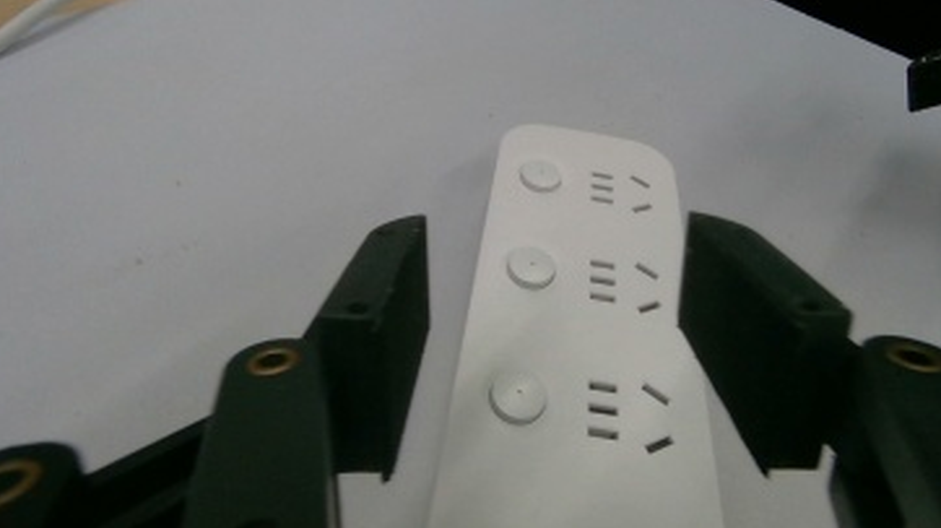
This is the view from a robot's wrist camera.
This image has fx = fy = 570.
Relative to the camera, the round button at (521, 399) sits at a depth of 14cm.
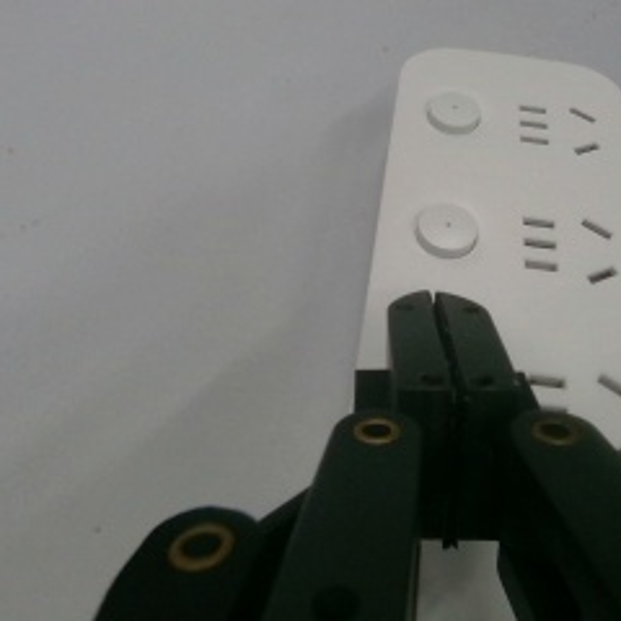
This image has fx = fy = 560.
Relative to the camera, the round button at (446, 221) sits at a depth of 13cm.
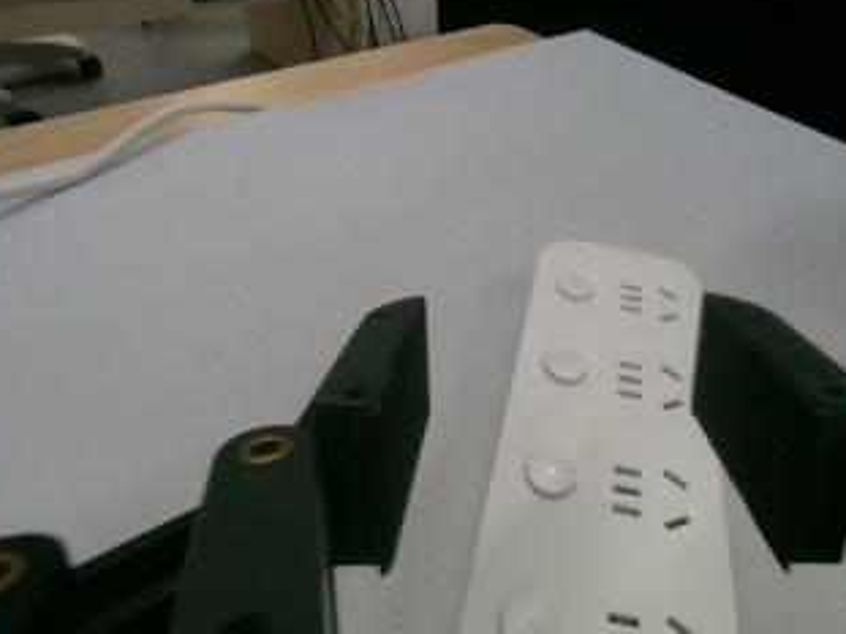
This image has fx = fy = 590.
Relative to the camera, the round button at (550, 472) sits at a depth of 17cm.
